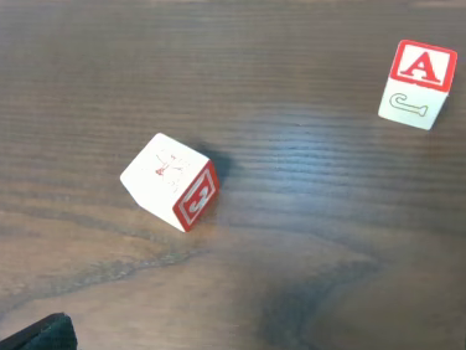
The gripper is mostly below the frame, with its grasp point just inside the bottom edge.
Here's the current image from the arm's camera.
forward gap from the jaw tips along the gripper's pointing direction to the cube at (x=167, y=179) - 9cm.
wrist-cam end effector alignment to the cube at (x=167, y=179) - Left by 4cm, up by 0cm.
